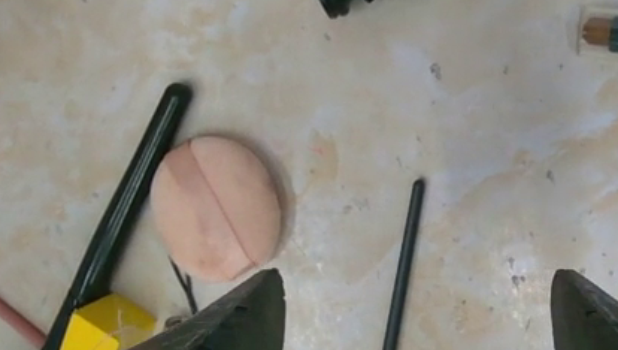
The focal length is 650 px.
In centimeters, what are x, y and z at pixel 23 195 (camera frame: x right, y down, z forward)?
(-12.9, 1.0, 32.8)

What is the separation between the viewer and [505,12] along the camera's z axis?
22.0 cm

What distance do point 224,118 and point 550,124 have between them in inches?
5.16

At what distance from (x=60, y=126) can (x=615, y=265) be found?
24.4 centimetres

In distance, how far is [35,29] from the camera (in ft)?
1.013

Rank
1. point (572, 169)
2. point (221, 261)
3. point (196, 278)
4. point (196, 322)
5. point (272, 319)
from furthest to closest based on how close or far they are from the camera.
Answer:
1. point (196, 278)
2. point (221, 261)
3. point (572, 169)
4. point (272, 319)
5. point (196, 322)

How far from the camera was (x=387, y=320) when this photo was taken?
257 mm

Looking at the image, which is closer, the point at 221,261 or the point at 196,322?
the point at 196,322

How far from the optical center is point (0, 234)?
33.9cm

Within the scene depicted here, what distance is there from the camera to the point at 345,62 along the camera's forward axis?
249 millimetres

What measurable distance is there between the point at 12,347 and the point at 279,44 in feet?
0.692

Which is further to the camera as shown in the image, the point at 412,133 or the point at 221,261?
the point at 221,261

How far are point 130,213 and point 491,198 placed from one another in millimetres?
154

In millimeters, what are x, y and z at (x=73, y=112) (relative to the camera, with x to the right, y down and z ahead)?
(-100, -27, 308)

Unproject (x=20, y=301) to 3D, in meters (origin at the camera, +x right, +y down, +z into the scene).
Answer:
(-0.137, 0.061, 0.342)

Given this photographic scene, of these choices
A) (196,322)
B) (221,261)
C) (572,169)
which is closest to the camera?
(196,322)

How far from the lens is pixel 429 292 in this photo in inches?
9.80

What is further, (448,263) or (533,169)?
(448,263)

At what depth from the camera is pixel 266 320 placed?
13.3cm

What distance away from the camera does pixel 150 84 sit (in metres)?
0.288

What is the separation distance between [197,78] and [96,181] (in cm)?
7.1

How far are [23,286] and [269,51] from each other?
0.574 ft

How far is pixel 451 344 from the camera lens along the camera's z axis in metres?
0.248
